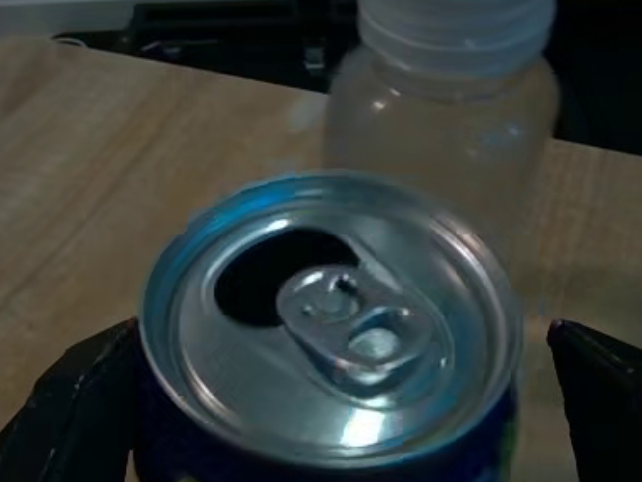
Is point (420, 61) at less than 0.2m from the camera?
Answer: Yes.
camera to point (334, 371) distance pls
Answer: 0.080m.
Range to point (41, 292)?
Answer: 0.227m.
